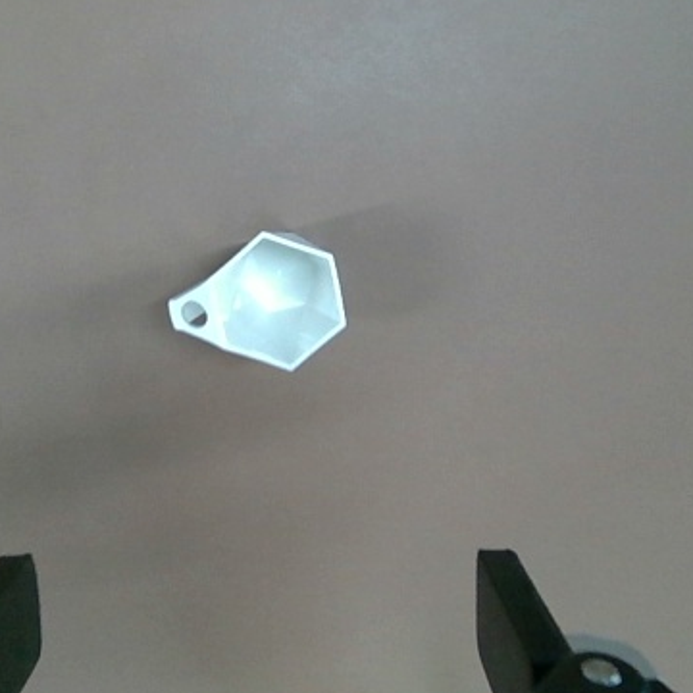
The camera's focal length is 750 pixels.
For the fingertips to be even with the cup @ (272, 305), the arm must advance 0.363 m.
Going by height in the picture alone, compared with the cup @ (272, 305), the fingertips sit lower.
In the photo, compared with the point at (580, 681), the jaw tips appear higher.
